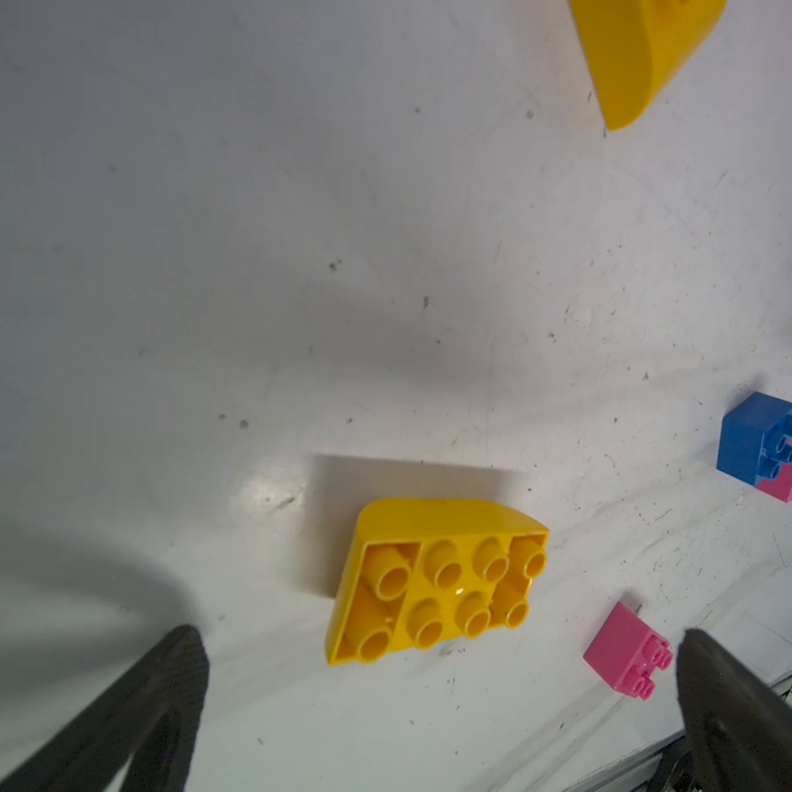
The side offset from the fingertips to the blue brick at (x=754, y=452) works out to 0.152m to the right.
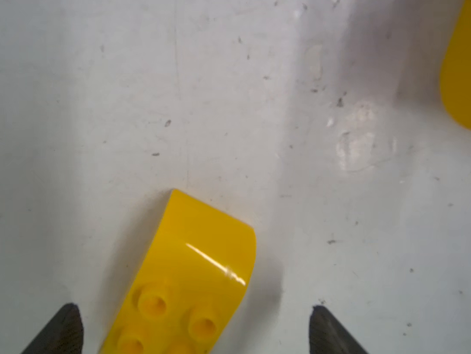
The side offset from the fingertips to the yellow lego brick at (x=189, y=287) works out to 0.003m to the left.
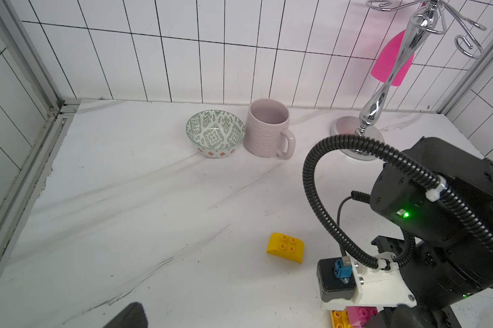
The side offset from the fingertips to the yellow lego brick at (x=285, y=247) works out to 0.025m to the right.
